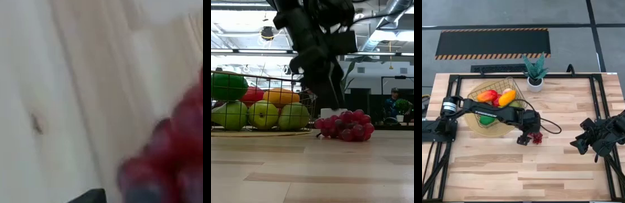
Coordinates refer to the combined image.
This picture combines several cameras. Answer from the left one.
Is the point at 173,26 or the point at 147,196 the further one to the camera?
the point at 173,26

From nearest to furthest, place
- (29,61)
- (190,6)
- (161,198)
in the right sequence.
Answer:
(161,198), (190,6), (29,61)

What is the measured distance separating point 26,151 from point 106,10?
0.081 meters

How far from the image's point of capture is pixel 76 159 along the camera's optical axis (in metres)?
0.179

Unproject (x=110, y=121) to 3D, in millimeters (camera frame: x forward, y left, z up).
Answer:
(177, -5, -10)

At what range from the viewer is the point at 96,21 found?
190 mm

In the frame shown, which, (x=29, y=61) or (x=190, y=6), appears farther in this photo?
(x=29, y=61)

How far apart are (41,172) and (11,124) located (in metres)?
0.030

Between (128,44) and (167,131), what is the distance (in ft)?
0.222

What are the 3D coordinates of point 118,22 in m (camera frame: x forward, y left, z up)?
(0.185, -0.009, 0.039)

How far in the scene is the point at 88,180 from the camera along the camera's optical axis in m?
0.175

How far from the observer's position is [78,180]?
17.7 cm

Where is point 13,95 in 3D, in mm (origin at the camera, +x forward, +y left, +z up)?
(198, 42, 2)

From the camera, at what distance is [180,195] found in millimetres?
115

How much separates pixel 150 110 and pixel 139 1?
55mm

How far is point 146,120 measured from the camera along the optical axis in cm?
17.0

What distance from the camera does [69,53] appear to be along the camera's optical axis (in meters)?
0.191

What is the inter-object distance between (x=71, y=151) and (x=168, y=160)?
0.067 m

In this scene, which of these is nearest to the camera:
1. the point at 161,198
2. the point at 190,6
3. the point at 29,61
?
the point at 161,198

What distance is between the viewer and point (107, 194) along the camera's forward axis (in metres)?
0.170

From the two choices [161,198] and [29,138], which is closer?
[161,198]

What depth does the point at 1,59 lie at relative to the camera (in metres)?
0.204

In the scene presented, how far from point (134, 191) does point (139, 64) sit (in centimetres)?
7.6
